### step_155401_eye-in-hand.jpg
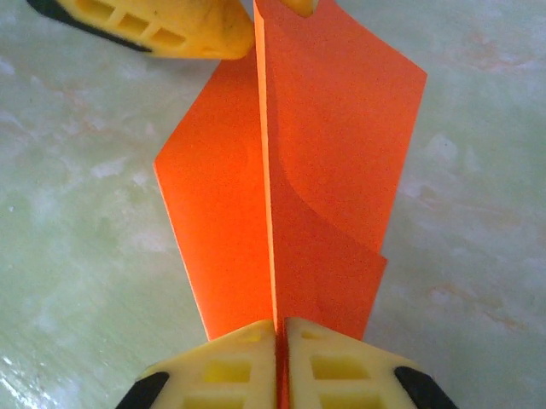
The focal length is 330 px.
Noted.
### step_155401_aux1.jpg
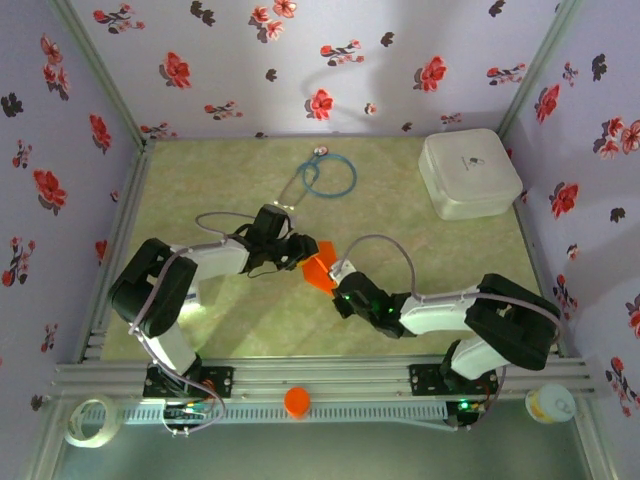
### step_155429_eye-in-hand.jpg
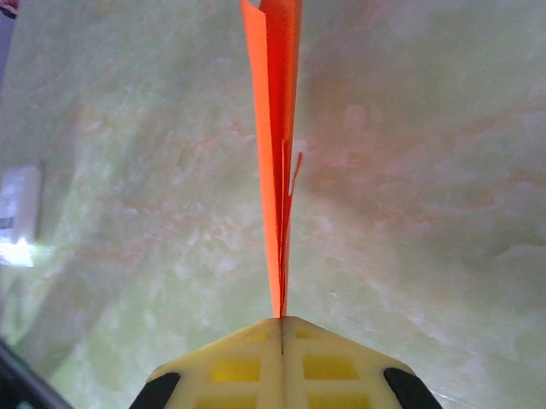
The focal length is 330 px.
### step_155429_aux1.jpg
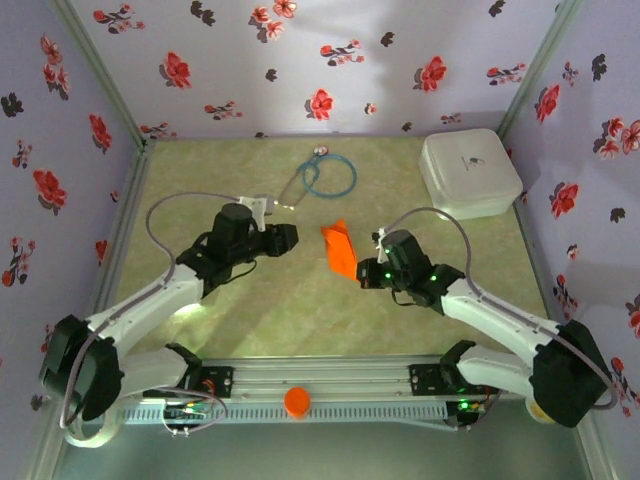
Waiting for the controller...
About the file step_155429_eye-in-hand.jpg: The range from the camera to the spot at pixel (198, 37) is 0.283 metres.
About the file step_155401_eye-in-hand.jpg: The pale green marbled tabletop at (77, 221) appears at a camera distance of 0.129 metres.
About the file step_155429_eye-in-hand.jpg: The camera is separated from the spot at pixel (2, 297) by 0.418 metres.
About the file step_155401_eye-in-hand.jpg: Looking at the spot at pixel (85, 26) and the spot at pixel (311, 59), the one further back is the spot at pixel (311, 59).
